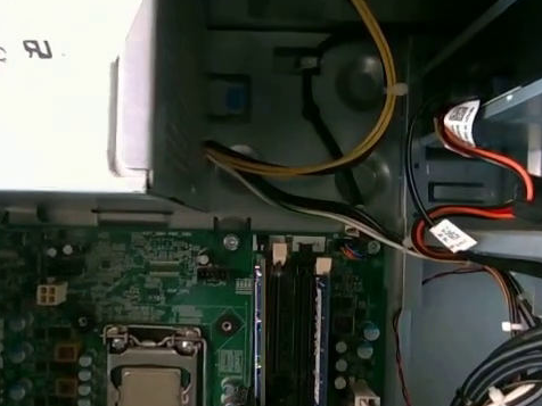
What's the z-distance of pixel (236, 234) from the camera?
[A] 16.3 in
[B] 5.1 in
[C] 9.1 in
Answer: [C]
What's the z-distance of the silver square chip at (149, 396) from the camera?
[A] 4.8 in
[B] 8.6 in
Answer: [B]
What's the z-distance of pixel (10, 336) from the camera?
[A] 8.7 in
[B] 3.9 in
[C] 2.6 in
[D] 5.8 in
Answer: [A]
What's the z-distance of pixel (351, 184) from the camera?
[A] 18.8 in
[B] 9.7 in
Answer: [B]
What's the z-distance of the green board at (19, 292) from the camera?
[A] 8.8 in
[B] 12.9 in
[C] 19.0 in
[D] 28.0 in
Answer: [A]
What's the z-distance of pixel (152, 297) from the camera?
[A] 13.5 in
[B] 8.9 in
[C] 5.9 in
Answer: [B]
